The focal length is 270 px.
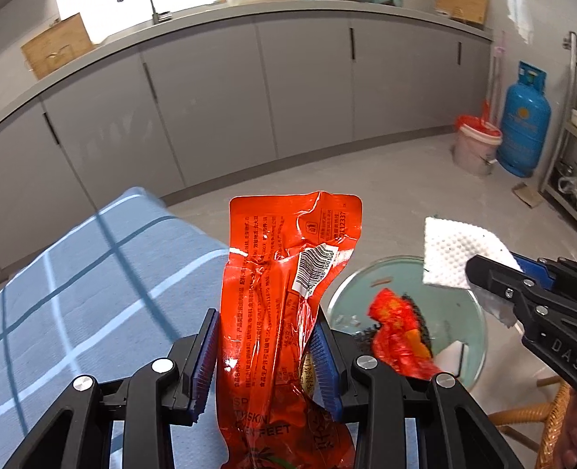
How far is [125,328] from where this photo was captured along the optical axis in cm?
20.6

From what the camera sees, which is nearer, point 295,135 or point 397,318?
point 397,318

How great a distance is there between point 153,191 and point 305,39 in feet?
2.907

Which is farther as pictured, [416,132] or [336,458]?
[416,132]

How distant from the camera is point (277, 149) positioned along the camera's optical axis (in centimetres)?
116.2

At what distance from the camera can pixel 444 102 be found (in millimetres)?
1299

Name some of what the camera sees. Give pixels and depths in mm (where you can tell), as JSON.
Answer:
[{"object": "red bag", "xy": [262, 323], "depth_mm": 106}, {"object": "orange-red snack wrapper", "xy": [286, 274], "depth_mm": 114}, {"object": "towel", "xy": [454, 247], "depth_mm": 149}, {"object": "wicker seat", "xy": [547, 419]}, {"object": "blue checked tablecloth", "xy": [65, 309], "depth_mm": 219}, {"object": "basin", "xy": [352, 296], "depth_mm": 348}]

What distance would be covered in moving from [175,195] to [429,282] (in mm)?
1145

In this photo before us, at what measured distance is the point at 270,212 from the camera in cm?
13.8

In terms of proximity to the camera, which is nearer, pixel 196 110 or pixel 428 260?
pixel 428 260

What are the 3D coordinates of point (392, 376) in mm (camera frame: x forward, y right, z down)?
(70, 32, 42)

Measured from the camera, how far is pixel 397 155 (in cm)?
130.8

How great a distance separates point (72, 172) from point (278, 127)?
2.917 ft

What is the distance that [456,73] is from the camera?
3.873ft

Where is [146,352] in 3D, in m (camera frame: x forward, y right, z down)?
(0.189, -0.116, 0.098)

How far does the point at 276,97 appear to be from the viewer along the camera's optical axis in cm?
99.7

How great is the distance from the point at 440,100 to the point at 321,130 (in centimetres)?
82.1

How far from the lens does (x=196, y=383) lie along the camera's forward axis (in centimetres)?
6.9
